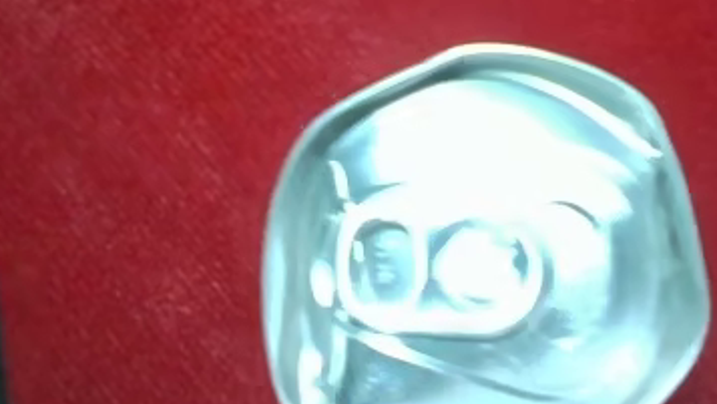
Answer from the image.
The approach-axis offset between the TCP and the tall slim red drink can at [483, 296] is 1.9cm.
